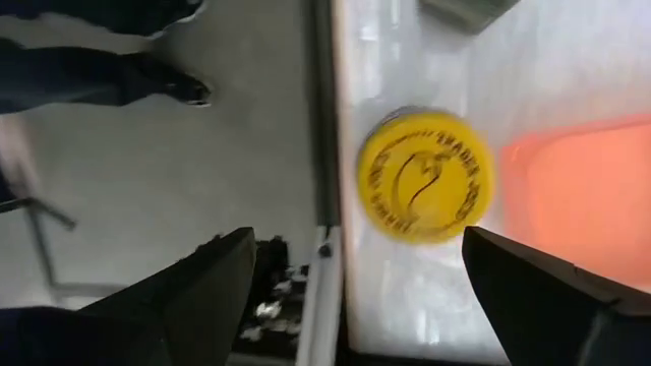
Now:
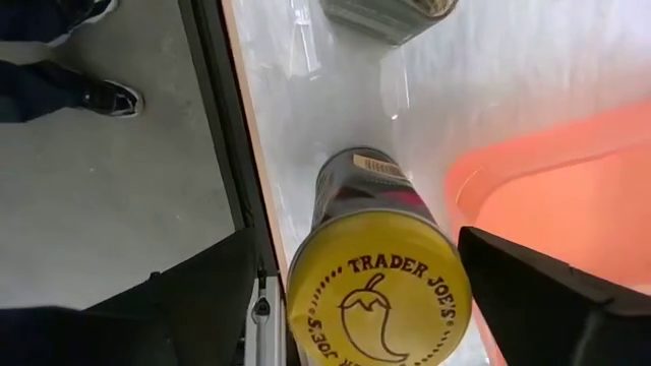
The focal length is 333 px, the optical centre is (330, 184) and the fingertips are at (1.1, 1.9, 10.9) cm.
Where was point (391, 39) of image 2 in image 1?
[470, 26]
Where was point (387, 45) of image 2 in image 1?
[464, 34]
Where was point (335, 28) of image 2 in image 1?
[422, 19]
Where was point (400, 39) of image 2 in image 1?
[478, 29]
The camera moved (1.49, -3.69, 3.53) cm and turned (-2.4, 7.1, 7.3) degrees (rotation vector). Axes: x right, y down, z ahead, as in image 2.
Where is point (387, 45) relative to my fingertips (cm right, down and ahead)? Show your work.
Match in image 1: (464, 34)
Lens distortion: small
Without the rotation = (464, 34) rotated by (2.4, -7.1, -7.3) degrees = (400, 10)
Parallax in y = 10 − 45 = -35 px
Pixels from centre = 10 − 184 = -174 px
Depth = (focal length × move down − pixels from centre × move ahead) ÷ parallax = (333 × (-3.69) − (-174) × 3.53) ÷ (-35) = (-1228.77 − (-614.22)) ÷ (-35) = -614.55 ÷ (-35) = 17.6 cm
Right of the camera = (x − centre x) × depth ÷ focal length = (387 − 330) × 17.6 ÷ 333 = 3.0 cm
Down from the camera = (y − centre y) × depth ÷ focal length = (45 − 184) × 17.6 ÷ 333 = -7.3 cm
From the fingertips = (right, down, depth) − fingertips = (3.0, -7.3, 17.6) − (1.1, 1.9, 10.9) = (1.9, -9.2, 6.7) cm
If I closed now, would that point be between the fingertips? no
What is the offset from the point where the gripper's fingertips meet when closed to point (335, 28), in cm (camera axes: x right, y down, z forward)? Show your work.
Match in image 1: (422, 19)
Lens distortion: small
Without the rotation = (422, 19) rotated by (2.4, -7.1, -7.3) degrees = (358, -3)
Parallax in y = -3 − 28 = -31 px
Pixels from centre = -3 − 184 = -187 px
Depth = (focal length × move down − pixels from centre × move ahead) ÷ parallax = (333 × (-3.69) − (-187) × 3.53) ÷ (-31) = (-1228.77 − (-660.11)) ÷ (-31) = -568.66 ÷ (-31) = 18.3 cm
Right of the camera = (x − centre x) × depth ÷ focal length = (335 − 330) × 18.3 ÷ 333 = 0.3 cm
Down from the camera = (y − centre y) × depth ÷ focal length = (28 − 184) × 18.3 ÷ 333 = -8.6 cm
From the fingertips = (right, down, depth) − fingertips = (0.3, -8.6, 18.3) − (1.1, 1.9, 10.9) = (-0.8, -10.5, 7.4) cm
If I closed now, would that point be between the fingertips? no
